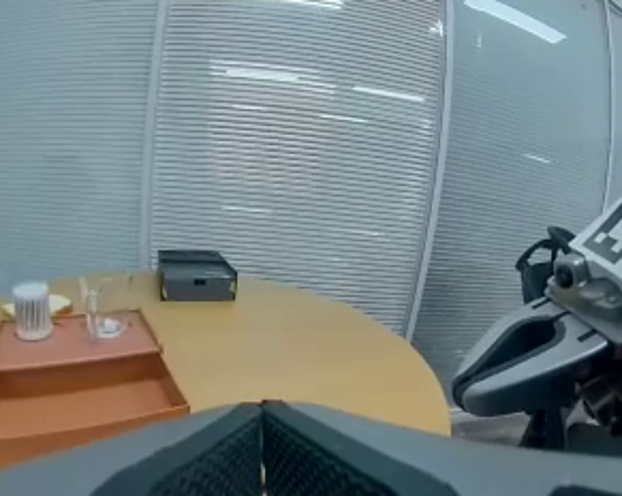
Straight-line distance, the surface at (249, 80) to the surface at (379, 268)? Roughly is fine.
~85 centimetres

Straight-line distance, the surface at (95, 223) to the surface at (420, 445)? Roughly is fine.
~127 centimetres

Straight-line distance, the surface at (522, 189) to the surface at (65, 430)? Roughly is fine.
~166 centimetres

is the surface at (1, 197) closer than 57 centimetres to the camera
No

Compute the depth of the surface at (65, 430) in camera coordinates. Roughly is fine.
~25 centimetres

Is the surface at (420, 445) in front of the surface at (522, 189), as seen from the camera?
Yes

